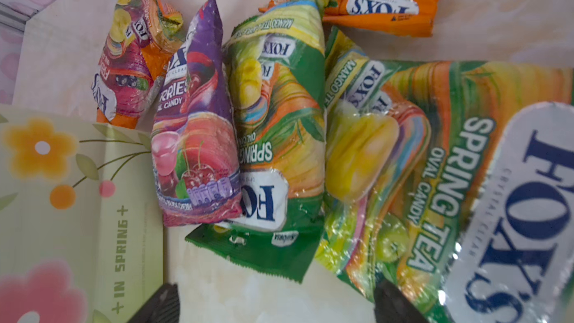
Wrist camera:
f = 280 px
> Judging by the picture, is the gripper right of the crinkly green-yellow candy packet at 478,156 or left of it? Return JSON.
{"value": "left"}
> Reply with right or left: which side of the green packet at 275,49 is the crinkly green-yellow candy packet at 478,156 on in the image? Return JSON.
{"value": "right"}
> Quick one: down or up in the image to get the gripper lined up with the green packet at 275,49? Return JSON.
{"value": "up"}
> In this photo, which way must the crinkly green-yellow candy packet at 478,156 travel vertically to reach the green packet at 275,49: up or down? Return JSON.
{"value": "up"}
